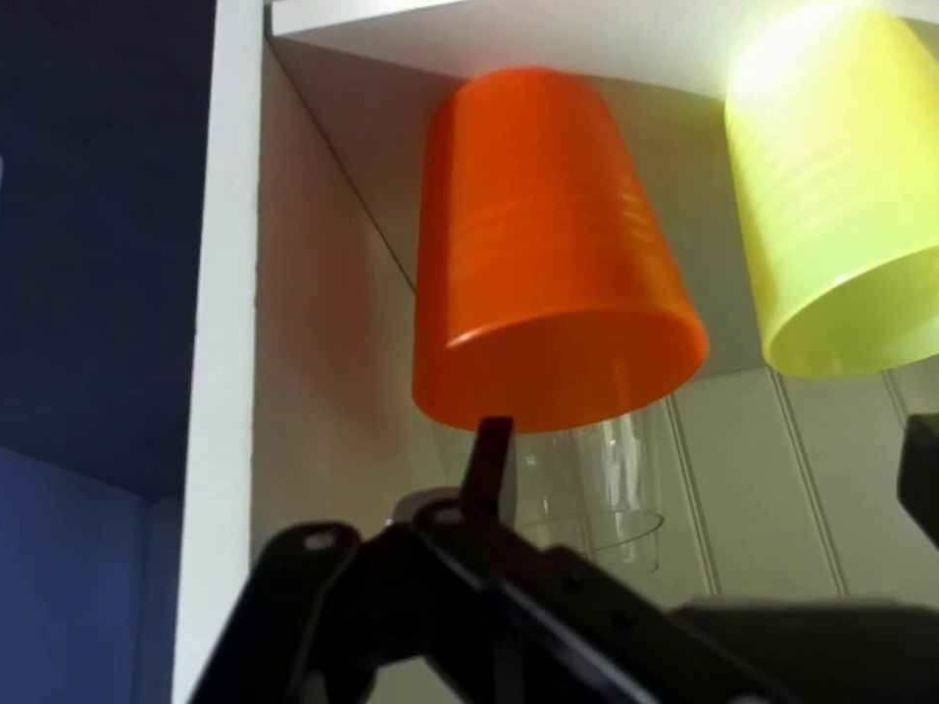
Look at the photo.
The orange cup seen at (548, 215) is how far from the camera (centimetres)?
The orange cup seen at (548, 215) sits about 16.7 centimetres away.

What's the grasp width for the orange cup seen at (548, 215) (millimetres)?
Roughly 64 millimetres.

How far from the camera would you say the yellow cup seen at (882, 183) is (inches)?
6.6 inches, roughly.

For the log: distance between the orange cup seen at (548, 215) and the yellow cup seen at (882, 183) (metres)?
I'd say 0.078 metres.

